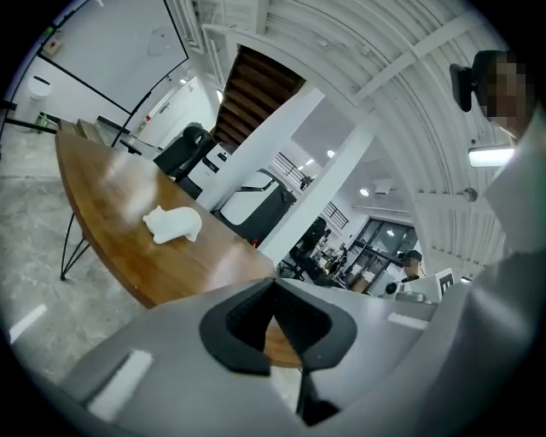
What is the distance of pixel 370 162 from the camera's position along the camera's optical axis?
14.451 feet

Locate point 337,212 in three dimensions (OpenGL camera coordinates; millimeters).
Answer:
(3930, 278, -7334)

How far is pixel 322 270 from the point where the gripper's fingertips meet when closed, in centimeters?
128.3

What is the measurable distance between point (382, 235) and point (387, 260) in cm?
167.3

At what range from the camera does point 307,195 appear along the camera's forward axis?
4.062 feet

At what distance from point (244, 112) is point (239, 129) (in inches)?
15.19

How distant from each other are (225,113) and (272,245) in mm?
3045

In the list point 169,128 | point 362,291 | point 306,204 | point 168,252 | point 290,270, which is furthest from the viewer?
point 362,291

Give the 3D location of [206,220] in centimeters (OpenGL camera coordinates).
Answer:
(-32.2, -1.9, -58.7)

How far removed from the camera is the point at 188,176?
1.819 m

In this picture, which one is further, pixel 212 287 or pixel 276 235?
pixel 276 235

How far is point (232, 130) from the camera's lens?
261.9 centimetres

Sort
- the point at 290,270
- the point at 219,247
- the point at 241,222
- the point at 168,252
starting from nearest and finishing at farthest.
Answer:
the point at 168,252 < the point at 219,247 < the point at 241,222 < the point at 290,270

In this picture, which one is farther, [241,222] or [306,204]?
[241,222]

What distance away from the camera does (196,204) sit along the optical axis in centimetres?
65.4

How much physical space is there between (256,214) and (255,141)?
0.861 m

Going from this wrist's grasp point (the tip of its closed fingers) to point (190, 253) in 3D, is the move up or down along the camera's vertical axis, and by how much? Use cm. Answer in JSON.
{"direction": "down", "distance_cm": 4.8}

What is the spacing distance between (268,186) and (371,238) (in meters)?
7.986

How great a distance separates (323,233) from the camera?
198.9 centimetres

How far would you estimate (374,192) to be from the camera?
5.722m

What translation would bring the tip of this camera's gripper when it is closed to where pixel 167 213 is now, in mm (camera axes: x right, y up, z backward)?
(-285, 61, -174)

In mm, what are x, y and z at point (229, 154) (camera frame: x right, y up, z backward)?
(-692, 993, -1861)

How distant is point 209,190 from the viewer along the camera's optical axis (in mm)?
1274

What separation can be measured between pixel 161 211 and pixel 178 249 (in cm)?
10.8

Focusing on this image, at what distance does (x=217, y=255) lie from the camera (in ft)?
1.335

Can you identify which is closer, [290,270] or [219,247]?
[219,247]

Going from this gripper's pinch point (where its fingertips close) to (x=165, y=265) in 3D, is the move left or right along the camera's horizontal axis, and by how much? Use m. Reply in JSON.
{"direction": "left", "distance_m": 0.236}
